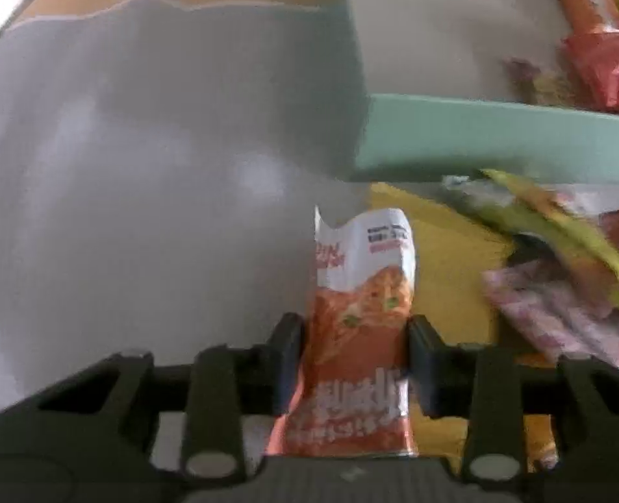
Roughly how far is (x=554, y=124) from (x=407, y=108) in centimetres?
7.6

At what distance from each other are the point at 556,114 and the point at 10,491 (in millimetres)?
233

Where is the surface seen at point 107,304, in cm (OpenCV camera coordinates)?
(-8.5, 2.3, 19.0)

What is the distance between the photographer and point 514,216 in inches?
7.86

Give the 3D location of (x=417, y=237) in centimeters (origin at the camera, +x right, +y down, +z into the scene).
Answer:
(4.6, -0.6, 20.3)

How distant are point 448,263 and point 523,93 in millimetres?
150

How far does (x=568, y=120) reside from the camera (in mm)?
199

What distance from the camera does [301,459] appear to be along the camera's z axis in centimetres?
6.5

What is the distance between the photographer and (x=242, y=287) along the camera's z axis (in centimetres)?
20.1

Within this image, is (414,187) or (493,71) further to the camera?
(493,71)

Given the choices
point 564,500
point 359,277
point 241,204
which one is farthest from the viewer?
point 241,204

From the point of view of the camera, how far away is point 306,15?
293mm

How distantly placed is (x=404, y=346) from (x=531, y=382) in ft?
0.156

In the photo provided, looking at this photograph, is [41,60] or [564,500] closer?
[564,500]

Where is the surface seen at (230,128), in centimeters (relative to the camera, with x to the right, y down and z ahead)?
(-4.1, -6.2, 24.0)

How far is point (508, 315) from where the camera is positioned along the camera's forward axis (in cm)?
18.4

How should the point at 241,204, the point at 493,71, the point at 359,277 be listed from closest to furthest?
1. the point at 359,277
2. the point at 241,204
3. the point at 493,71

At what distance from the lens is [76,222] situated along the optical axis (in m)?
0.206

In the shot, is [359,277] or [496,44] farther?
[496,44]

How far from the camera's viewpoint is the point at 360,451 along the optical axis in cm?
11.7

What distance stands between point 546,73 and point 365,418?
0.871ft

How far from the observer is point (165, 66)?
0.258 metres

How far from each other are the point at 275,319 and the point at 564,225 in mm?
128
